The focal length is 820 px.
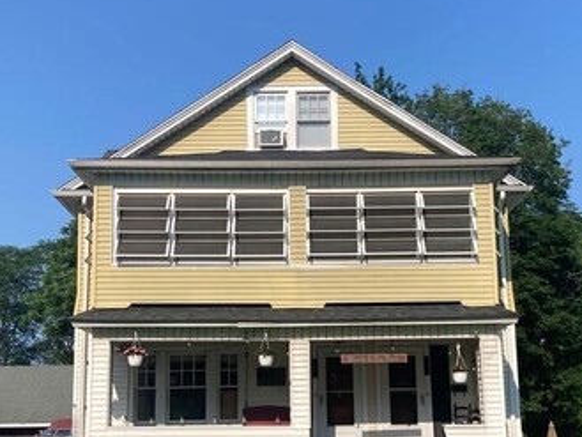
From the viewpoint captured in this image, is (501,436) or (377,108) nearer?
(501,436)

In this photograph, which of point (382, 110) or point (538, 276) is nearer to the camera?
point (382, 110)

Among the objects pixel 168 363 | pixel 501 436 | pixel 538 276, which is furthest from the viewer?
pixel 538 276

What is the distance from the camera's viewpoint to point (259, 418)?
1674 centimetres

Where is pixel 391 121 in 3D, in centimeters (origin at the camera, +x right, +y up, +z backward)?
(232, 222, -1900)

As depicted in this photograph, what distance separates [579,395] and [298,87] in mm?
31672

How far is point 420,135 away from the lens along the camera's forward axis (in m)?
18.7

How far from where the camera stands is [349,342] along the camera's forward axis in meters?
15.9

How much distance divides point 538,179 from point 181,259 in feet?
112

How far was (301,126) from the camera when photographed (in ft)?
62.9

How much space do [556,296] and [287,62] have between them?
30.7 m

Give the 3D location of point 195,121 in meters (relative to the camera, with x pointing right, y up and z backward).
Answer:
(-2.16, 2.18, -18.84)

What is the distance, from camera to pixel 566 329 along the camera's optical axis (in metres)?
43.8

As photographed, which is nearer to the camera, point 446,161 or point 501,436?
point 501,436

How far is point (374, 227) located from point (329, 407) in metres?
3.87

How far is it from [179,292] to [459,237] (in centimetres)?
592

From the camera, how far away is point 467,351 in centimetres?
1663

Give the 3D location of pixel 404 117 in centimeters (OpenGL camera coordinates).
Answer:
(256, 226, -1870)

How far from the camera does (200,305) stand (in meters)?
16.8

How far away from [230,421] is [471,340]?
17.0ft

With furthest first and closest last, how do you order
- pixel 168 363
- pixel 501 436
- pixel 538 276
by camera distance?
pixel 538 276, pixel 168 363, pixel 501 436

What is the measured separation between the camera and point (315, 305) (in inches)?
660

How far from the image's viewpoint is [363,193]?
17.3 m
